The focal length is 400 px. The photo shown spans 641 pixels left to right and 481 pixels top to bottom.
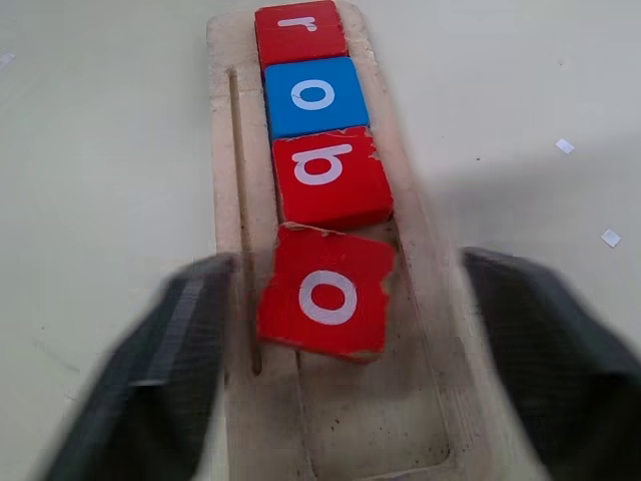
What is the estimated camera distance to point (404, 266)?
107 mm

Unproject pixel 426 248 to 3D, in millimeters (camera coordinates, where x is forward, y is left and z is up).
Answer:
(109, -30, -2)

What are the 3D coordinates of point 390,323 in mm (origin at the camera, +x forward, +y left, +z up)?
(102, -19, -21)

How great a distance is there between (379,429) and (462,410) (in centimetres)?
2.0

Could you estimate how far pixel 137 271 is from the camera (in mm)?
111

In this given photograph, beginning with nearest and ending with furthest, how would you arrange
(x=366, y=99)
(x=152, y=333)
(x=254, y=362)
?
(x=152, y=333) < (x=254, y=362) < (x=366, y=99)

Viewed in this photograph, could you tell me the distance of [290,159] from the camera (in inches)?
4.57

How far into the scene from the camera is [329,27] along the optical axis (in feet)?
0.468

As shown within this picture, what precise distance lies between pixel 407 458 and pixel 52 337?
95 millimetres

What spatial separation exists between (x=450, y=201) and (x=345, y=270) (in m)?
0.043

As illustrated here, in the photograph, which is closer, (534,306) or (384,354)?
(534,306)

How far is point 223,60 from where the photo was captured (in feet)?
0.462

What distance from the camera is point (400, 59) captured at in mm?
145

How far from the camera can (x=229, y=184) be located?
118mm

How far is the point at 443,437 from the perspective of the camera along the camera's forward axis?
0.089m

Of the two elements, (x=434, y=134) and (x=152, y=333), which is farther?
(x=434, y=134)

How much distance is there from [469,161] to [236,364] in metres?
0.091

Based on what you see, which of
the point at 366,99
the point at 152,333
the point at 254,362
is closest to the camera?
the point at 152,333

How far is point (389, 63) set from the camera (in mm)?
144

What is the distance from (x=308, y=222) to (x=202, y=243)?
0.105 feet

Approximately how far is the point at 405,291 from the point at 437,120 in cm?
6.2

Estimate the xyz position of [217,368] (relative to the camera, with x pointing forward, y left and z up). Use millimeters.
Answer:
(85, 21, -28)
